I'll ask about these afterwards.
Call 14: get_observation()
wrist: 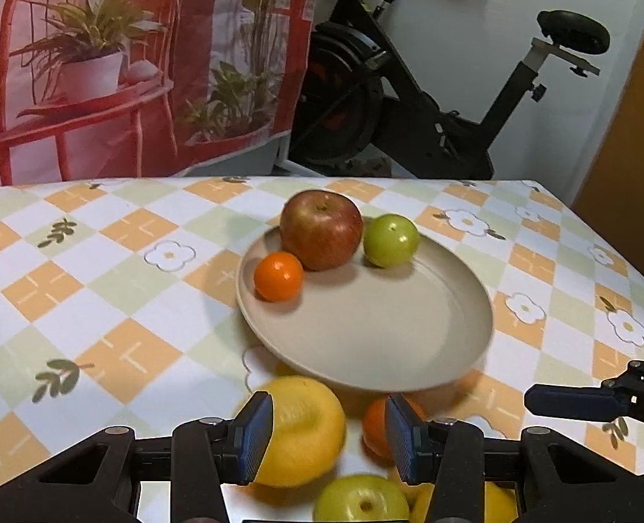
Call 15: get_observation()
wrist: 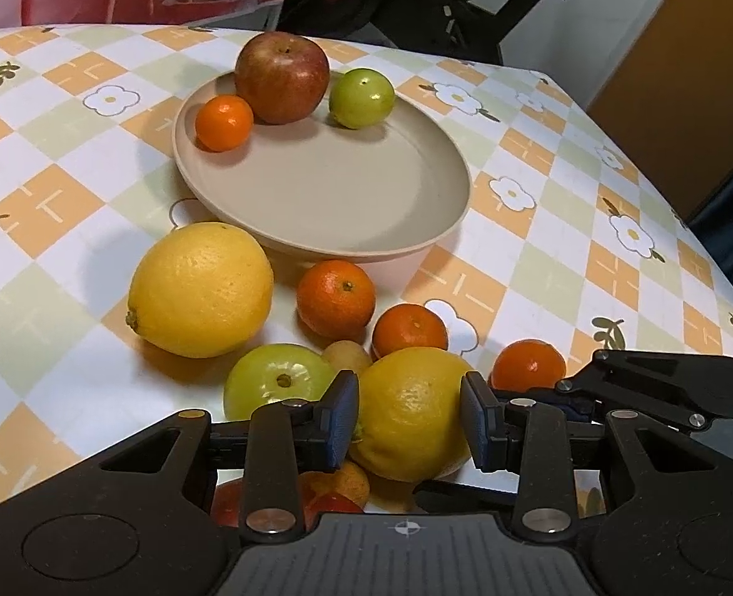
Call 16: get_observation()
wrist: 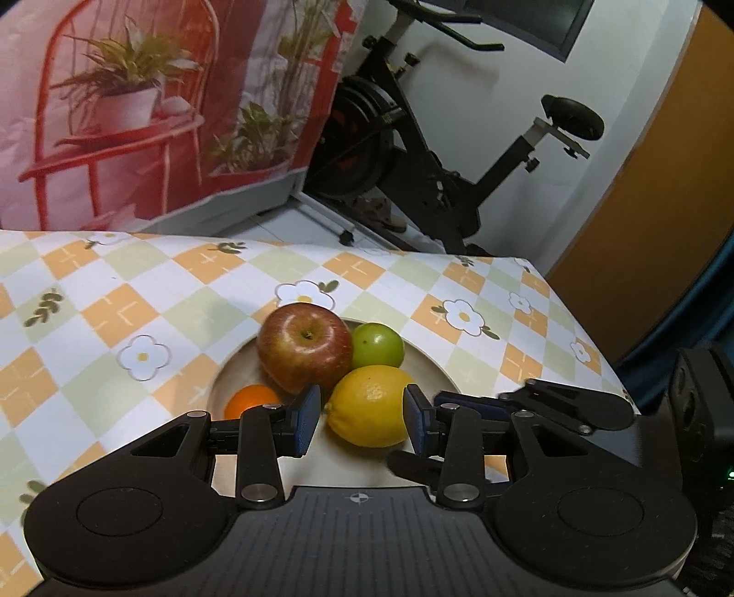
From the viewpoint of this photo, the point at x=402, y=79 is 120 cm away.
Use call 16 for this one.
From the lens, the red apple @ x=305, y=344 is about 21 cm away.
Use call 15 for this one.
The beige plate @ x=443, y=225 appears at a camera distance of 28 cm.
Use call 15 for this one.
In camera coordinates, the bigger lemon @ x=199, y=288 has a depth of 17 cm.
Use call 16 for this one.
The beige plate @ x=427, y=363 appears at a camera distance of 28 cm.
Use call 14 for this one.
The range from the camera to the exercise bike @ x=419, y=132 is 128 cm.
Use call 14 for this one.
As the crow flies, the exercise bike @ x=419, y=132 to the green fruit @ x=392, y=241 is 104 cm.
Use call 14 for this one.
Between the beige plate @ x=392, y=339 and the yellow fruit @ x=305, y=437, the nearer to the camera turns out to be the yellow fruit.
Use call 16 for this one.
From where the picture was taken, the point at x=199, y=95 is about 62 cm away.
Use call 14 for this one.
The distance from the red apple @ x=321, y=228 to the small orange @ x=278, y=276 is 5 cm.
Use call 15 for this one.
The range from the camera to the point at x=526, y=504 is 7 cm.
